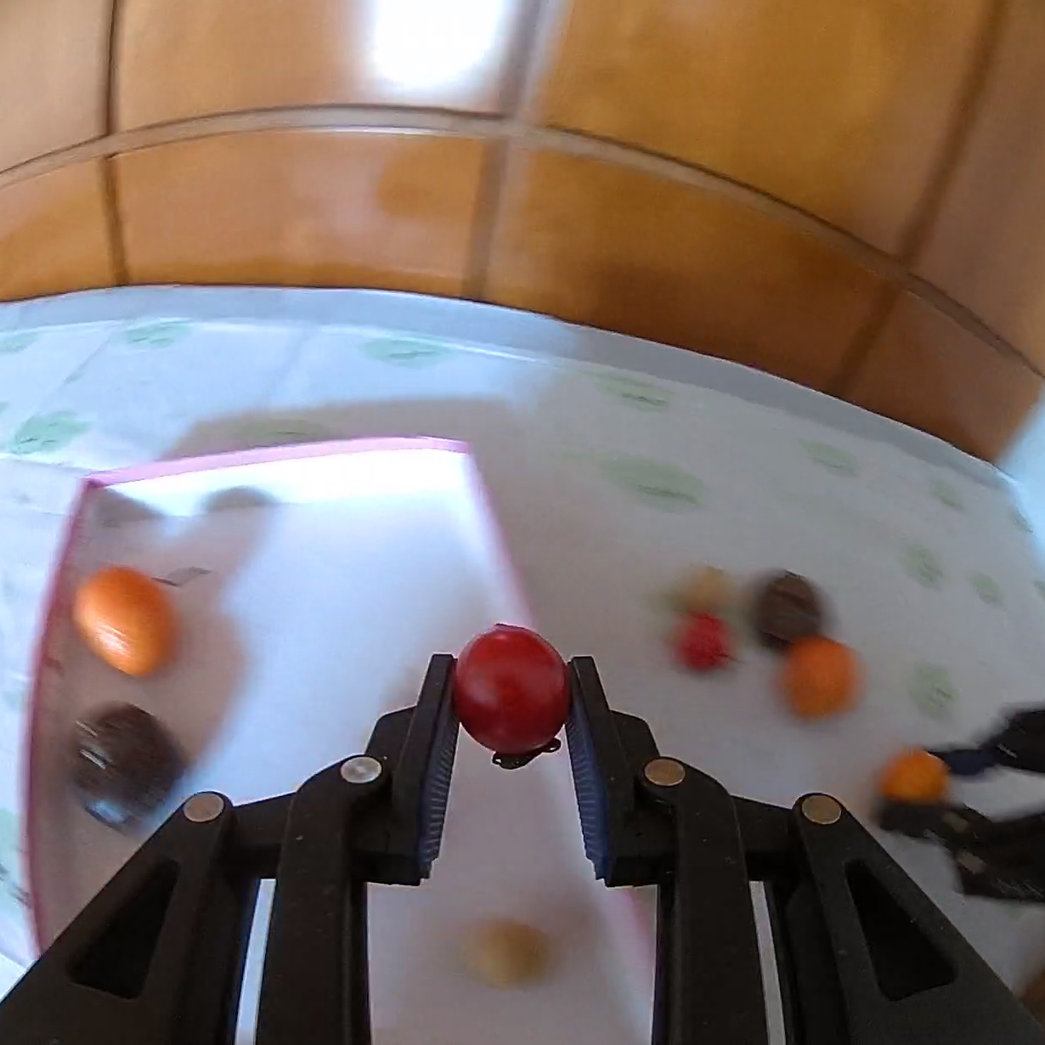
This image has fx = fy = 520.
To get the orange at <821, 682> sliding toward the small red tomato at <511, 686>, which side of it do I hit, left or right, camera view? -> Right.
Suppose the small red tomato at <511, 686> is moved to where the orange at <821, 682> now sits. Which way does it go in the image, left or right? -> Right.
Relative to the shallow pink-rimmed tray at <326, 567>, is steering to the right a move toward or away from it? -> Away from.
